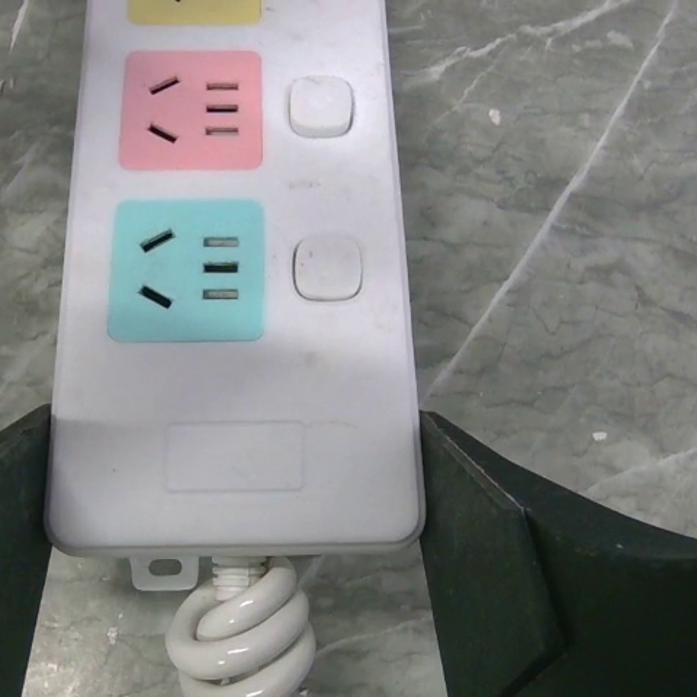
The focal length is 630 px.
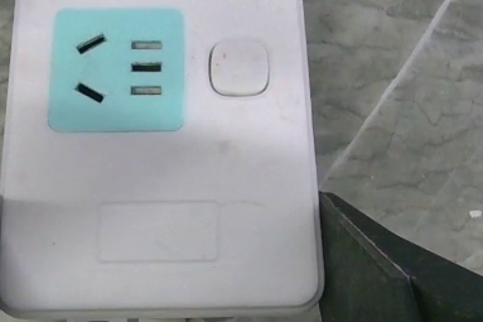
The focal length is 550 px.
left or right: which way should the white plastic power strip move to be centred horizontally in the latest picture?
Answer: right
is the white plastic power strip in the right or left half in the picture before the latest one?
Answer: left
